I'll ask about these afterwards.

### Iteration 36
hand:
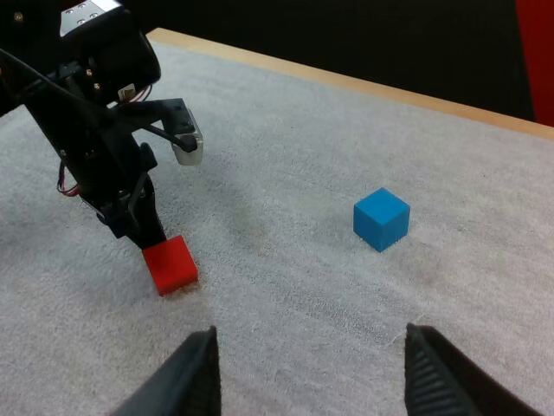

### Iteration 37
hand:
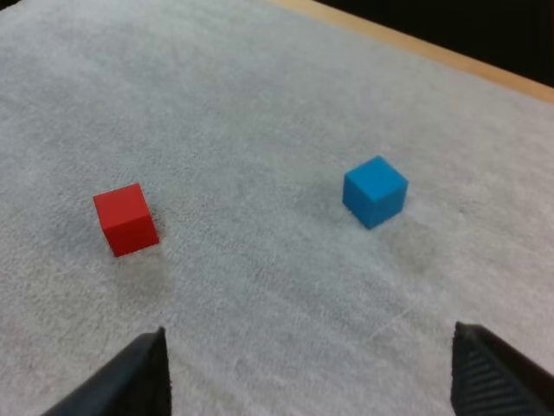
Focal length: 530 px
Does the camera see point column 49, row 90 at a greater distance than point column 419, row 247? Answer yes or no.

Yes.

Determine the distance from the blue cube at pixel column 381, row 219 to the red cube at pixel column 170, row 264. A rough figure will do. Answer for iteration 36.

~0.21 m.

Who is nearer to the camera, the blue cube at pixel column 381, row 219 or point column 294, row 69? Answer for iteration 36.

The blue cube at pixel column 381, row 219.

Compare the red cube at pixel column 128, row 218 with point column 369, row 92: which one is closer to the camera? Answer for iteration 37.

The red cube at pixel column 128, row 218.

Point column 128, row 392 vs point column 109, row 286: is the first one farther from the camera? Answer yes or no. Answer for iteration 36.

No.

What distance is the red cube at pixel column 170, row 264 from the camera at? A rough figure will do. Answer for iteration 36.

~0.51 m.

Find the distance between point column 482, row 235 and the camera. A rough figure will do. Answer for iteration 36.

~0.54 m.

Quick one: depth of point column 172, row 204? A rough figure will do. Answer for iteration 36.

~0.61 m.

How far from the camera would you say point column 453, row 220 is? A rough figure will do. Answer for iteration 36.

~0.56 m.

